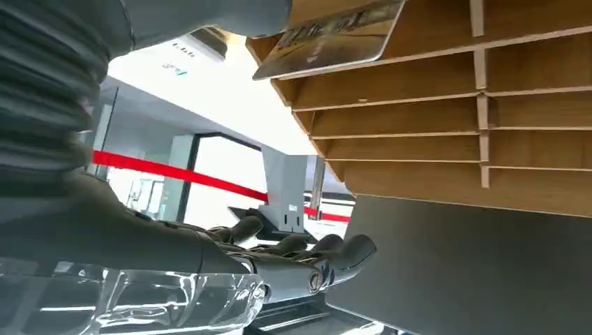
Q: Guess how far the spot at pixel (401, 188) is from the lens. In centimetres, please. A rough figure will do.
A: 22cm
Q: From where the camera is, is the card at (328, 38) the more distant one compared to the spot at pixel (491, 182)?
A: nope
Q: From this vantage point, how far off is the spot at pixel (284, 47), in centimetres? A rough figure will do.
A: 13cm
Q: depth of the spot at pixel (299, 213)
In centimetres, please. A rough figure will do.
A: 164cm
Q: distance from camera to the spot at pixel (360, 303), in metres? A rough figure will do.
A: 0.26m
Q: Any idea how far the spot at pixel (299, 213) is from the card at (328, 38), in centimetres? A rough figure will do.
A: 155cm
